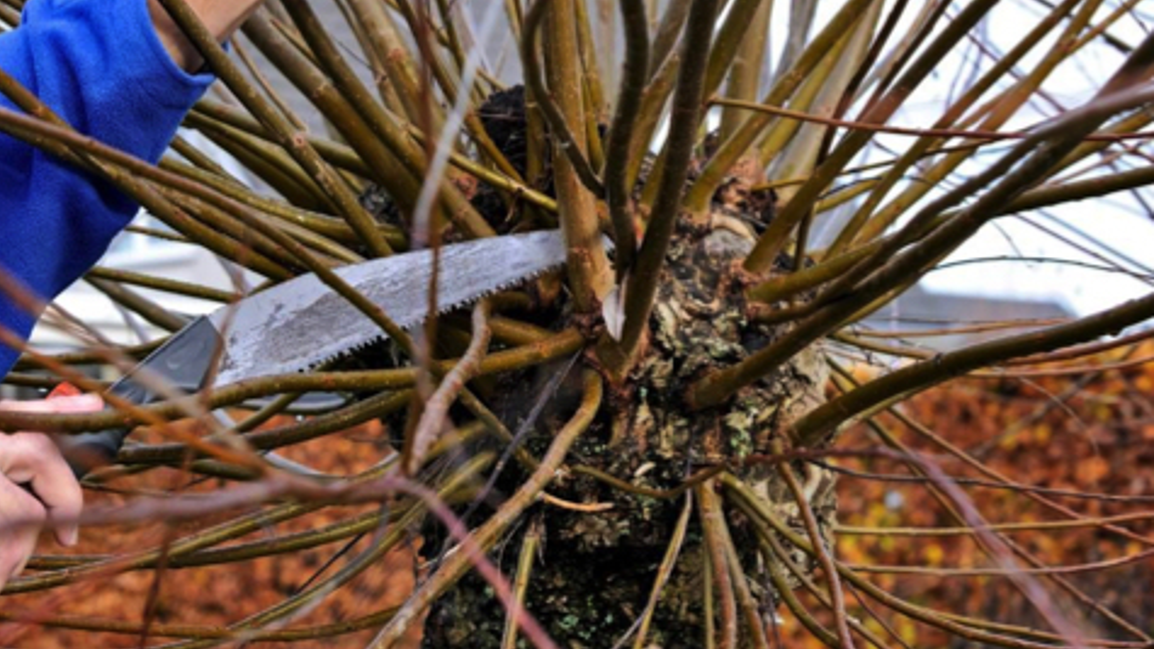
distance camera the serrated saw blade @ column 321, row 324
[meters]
Depth: 1.05 m.
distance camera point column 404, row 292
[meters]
Depth: 1.04 m.
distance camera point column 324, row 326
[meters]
Depth: 1.05 m.
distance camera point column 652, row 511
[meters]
Depth: 1.05 m.
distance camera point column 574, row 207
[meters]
Depth: 1.02 m.
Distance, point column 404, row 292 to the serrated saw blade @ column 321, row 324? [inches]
2 in or so.
